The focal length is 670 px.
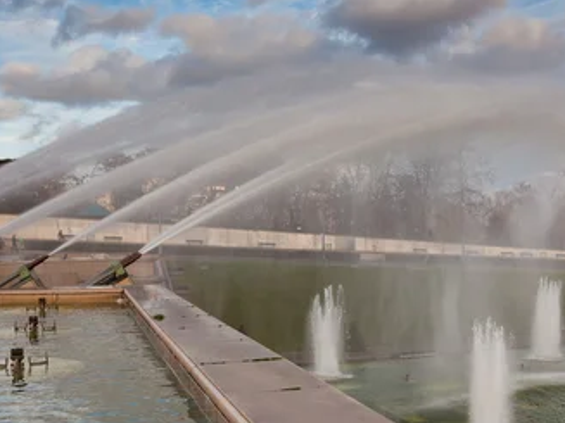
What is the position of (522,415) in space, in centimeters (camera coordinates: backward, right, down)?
(-1765, 655, 556)

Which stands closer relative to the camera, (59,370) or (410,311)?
(59,370)

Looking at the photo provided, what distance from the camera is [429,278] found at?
180ft

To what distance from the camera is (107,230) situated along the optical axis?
70064 mm

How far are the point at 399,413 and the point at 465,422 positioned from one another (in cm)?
188

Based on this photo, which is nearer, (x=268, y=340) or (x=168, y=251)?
(x=268, y=340)

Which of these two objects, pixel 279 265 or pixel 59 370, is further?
pixel 279 265

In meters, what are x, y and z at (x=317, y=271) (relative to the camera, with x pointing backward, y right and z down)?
(-53.37, 2.78, 4.85)

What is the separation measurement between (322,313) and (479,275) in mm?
31059

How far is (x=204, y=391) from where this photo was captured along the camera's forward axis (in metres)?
10.8

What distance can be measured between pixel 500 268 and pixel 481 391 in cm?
4867

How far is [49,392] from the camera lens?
1234cm

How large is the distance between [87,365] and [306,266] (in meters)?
42.5

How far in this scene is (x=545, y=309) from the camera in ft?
125

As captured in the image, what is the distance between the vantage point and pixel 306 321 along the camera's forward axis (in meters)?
33.7

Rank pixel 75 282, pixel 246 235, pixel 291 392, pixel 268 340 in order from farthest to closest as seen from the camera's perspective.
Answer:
1. pixel 246 235
2. pixel 75 282
3. pixel 268 340
4. pixel 291 392

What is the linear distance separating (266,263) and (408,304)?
19.6 meters

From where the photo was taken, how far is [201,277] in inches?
1910

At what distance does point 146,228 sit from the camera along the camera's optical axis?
71.4 m

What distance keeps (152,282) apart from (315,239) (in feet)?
148

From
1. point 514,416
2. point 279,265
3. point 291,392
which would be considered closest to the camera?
point 291,392

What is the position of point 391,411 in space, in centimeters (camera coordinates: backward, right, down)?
(-1825, 303, 559)

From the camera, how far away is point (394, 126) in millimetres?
19947
